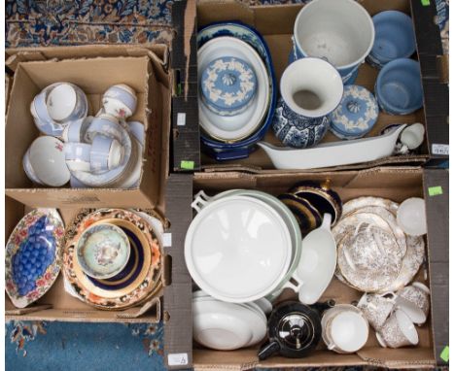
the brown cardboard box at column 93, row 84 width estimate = 37 cm
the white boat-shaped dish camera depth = 123 cm
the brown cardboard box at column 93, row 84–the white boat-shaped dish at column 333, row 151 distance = 53 cm
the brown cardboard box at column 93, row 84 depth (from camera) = 138 cm
